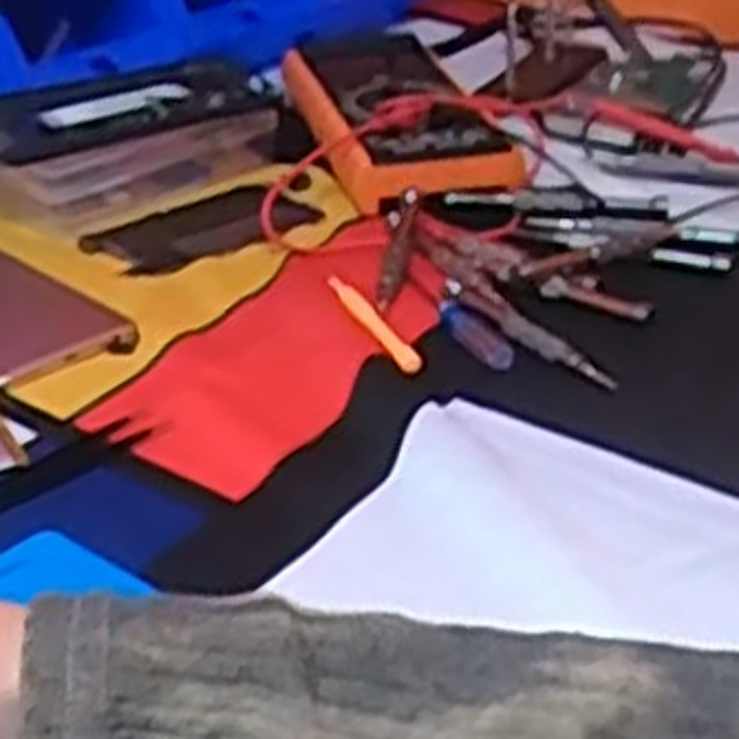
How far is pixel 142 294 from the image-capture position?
0.662 metres

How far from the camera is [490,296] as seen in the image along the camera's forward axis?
0.647 meters

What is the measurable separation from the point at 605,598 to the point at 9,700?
202 mm

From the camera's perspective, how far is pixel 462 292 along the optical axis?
65.1cm

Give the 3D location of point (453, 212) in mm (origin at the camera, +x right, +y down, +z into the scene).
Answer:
(40, -74, 726)

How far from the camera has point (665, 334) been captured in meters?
0.610

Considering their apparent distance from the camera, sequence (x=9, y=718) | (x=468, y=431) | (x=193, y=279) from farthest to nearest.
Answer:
1. (x=193, y=279)
2. (x=468, y=431)
3. (x=9, y=718)

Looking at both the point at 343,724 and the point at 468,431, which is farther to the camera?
the point at 468,431

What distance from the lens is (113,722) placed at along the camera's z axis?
0.320 m

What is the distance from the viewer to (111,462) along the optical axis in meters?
0.546

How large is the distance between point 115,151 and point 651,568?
0.408m

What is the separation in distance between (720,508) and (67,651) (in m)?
0.270

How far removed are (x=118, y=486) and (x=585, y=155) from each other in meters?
0.360

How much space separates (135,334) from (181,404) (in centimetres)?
6.5

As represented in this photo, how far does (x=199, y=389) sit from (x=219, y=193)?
0.656ft

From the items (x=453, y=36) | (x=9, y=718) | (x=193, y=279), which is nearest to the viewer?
(x=9, y=718)

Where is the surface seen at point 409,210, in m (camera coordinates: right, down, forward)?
(0.019, -0.075, 0.719)

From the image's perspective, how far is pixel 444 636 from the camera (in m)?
0.345

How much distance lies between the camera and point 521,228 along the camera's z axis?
2.347 ft

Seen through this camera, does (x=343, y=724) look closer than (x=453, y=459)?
Yes

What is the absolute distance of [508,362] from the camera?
602mm

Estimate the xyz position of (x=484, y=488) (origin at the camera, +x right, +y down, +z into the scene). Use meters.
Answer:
(0.039, 0.041, 0.516)

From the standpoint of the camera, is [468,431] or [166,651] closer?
[166,651]
